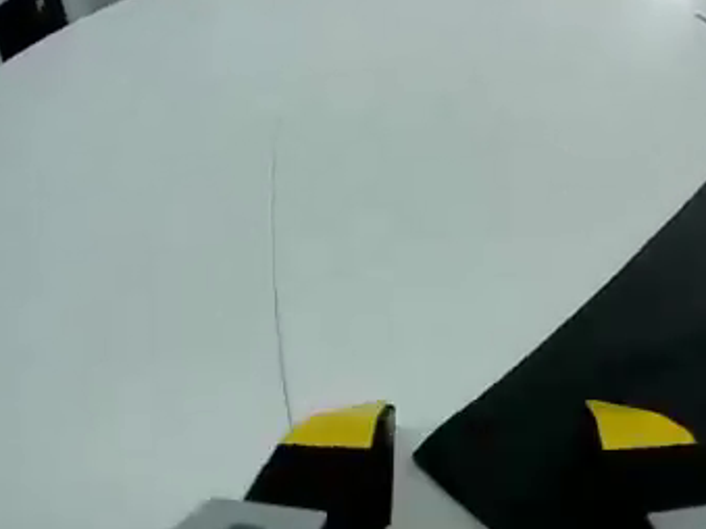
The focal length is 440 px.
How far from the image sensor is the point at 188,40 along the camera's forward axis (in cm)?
41.1

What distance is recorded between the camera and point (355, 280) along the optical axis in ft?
0.586

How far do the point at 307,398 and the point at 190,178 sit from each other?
0.510ft

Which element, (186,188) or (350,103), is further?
(350,103)

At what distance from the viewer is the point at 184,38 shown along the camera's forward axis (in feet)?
1.372

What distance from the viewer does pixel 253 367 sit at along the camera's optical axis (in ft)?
0.532

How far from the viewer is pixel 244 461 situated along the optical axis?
0.140m

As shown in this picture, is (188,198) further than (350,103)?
No

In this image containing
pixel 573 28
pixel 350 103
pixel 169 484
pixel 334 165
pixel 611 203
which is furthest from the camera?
pixel 573 28

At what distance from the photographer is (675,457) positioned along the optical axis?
0.068m

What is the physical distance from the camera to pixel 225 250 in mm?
202

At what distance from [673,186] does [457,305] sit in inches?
5.21

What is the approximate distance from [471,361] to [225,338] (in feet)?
0.316

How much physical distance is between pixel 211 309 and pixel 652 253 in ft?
0.624

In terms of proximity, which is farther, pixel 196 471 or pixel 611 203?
pixel 611 203

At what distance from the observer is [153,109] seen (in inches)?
12.46

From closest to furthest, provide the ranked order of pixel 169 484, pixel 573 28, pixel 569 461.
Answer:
pixel 569 461 → pixel 169 484 → pixel 573 28

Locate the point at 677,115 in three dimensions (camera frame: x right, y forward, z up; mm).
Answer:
(201, 210, 94)

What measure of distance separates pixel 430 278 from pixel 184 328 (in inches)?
4.21

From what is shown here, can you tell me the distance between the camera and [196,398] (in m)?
0.158

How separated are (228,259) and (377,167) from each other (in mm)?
87

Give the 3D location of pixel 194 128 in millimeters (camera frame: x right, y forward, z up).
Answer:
(-114, 280, 88)

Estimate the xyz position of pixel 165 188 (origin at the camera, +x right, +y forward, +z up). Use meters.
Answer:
(-0.114, 0.243, 0.041)
